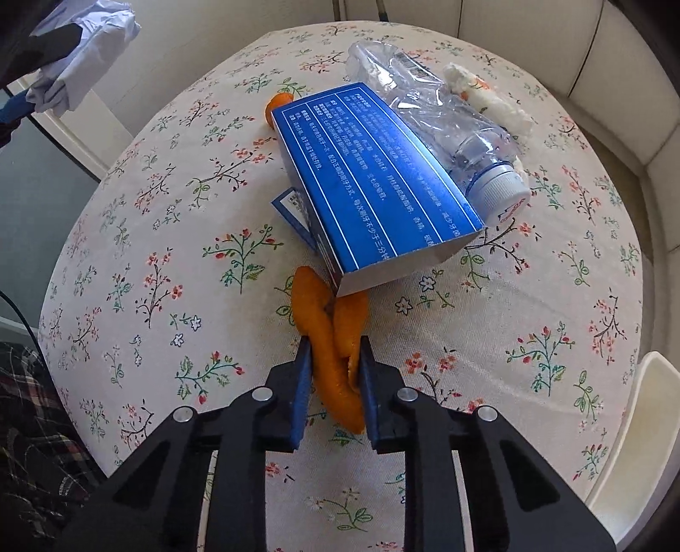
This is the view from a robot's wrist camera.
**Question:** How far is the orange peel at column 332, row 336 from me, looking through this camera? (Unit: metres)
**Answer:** 0.115 m.

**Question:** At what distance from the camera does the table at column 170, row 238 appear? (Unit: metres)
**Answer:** 0.172 m.

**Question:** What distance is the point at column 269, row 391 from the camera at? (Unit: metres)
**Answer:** 0.078 m.

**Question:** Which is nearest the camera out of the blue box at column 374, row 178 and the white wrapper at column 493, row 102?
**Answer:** The blue box.

